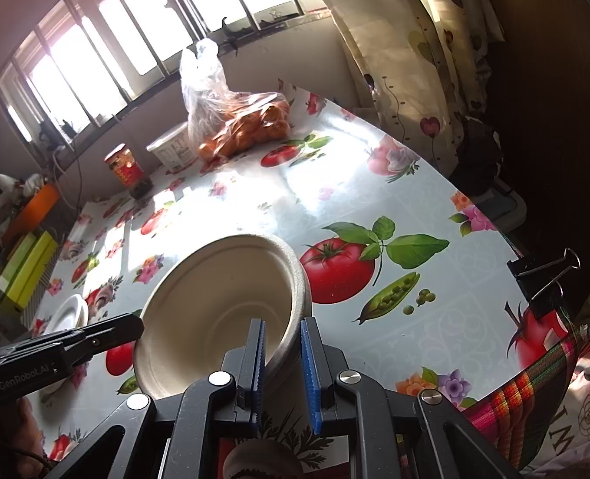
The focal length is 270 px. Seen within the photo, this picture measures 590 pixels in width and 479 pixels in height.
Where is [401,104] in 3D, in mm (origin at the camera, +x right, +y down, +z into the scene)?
(212, -266, 448)

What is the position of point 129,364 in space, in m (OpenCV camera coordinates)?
(-0.173, 0.130, 0.219)

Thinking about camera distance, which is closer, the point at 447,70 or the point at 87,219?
the point at 447,70

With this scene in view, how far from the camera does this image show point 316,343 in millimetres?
97

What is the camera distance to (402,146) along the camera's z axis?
11.05 inches

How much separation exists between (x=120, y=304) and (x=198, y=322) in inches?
7.57

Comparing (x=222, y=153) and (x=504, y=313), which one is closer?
(x=504, y=313)

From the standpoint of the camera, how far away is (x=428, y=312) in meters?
0.161

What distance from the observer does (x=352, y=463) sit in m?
0.050

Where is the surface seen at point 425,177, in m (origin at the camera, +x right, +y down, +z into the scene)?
(0.134, -0.065, 0.245)

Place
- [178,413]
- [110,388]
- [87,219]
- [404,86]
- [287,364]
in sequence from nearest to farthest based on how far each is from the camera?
[178,413]
[287,364]
[110,388]
[404,86]
[87,219]

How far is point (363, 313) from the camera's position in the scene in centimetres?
18.0

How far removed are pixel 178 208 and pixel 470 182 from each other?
665 millimetres

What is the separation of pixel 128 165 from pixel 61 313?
0.368 m

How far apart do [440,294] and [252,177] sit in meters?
0.309

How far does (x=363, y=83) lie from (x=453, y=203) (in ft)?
1.917

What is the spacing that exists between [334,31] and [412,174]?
24.27 inches

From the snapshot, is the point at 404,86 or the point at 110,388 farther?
the point at 404,86

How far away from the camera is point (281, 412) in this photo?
14.7 centimetres

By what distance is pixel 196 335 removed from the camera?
0.604 feet

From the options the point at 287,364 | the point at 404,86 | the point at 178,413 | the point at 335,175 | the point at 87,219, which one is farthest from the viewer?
the point at 87,219

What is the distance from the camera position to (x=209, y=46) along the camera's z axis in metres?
0.362

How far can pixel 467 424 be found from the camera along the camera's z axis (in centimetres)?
5.0
